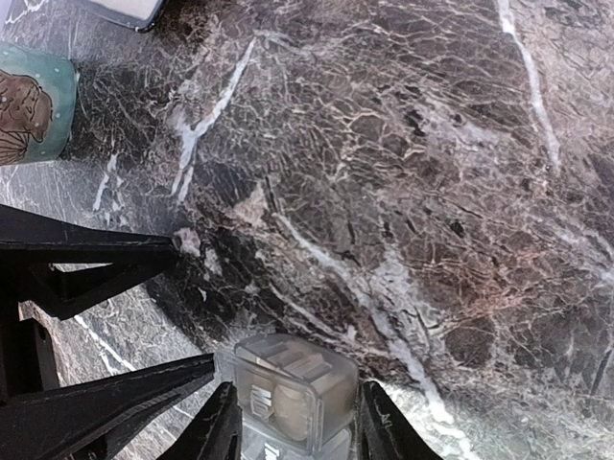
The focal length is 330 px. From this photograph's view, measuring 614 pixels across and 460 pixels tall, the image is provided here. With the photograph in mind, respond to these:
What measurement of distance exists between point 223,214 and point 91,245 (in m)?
0.052

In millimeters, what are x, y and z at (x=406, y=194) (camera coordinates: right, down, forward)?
(31, -10, 90)

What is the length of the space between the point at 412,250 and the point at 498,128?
0.142ft

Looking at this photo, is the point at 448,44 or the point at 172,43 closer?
the point at 448,44

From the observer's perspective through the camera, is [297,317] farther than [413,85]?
Yes

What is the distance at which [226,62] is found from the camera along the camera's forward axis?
0.111 meters

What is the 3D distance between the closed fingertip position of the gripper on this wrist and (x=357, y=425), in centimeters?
2.4

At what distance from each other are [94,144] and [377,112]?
15.3cm

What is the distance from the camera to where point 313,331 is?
0.110 metres

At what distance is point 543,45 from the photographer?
0.065 m

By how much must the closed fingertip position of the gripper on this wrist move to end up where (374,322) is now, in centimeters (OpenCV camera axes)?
(2.4, -2.3, 0.6)

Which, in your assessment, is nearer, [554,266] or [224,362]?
[554,266]

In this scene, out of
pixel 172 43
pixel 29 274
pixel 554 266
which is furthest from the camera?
pixel 172 43

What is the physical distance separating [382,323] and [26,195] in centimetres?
29.9

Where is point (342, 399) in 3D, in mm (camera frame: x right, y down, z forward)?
(13, 50, 89)

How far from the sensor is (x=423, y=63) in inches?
3.22

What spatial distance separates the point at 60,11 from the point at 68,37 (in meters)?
0.045

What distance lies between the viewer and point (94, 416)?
6.8cm

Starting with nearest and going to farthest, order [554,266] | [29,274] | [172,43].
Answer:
1. [554,266]
2. [29,274]
3. [172,43]

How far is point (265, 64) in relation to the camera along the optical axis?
104 millimetres

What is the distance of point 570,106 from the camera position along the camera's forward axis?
0.212 ft

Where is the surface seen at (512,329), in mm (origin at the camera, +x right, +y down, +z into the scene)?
(64, 29, 80)

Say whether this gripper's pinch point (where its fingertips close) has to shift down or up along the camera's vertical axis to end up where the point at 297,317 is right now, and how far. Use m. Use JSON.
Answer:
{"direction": "up", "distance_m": 0.022}

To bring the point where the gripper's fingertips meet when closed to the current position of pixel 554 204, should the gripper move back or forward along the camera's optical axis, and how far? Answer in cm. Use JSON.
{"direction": "back", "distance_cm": 2.2}

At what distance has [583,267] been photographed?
0.069 m

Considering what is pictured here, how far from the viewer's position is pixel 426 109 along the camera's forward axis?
0.084 m
